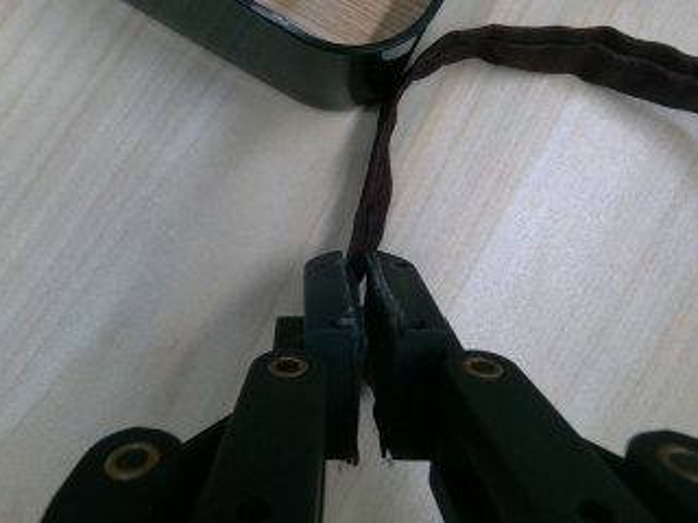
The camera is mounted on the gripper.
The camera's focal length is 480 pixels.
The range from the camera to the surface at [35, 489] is 0.10 m.
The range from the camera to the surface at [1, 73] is 0.11 m.
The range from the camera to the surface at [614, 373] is 0.12 m.
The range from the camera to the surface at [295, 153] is 0.12 m.
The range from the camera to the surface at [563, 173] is 0.12 m.
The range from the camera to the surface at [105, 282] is 0.11 m.
